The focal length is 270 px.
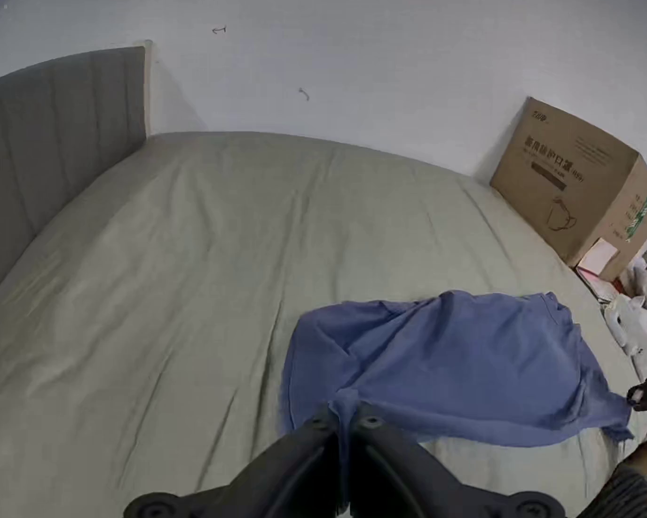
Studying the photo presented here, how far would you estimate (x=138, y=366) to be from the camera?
0.747 ft

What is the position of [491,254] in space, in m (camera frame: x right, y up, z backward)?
(0.392, 0.022, -0.547)

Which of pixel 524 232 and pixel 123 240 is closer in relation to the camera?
pixel 123 240

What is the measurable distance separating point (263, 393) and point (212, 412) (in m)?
0.054

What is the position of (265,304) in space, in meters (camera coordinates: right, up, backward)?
(-0.073, -0.055, -0.324)

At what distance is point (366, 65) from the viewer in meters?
0.810

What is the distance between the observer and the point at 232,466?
17.7 cm

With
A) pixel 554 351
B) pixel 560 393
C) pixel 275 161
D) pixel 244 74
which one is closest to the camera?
pixel 560 393

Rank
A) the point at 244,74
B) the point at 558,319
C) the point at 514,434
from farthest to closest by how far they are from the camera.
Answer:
the point at 244,74 → the point at 558,319 → the point at 514,434

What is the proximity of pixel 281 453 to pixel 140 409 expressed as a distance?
0.745 feet

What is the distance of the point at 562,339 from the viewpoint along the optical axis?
0.364 m

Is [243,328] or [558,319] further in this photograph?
[558,319]

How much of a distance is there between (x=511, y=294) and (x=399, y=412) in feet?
1.227

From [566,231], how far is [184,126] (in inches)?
57.89

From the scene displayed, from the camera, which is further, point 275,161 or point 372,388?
point 275,161

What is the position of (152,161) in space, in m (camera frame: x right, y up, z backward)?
(-0.483, 0.289, -0.639)

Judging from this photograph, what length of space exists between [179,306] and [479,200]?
3.153ft

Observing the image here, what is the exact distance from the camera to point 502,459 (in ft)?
0.656

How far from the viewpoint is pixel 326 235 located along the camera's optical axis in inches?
18.18

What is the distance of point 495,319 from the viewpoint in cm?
34.8

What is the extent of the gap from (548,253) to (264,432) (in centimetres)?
94.4

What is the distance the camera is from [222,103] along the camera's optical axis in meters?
0.860

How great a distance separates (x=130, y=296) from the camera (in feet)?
0.968
